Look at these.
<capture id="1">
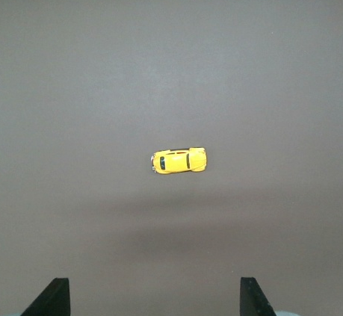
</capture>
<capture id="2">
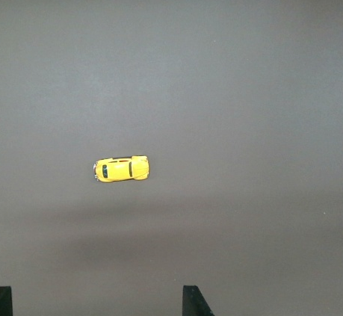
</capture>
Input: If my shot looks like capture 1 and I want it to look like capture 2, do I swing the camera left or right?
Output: right
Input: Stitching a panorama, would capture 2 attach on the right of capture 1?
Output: yes
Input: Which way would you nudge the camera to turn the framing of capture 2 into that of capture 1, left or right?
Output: left
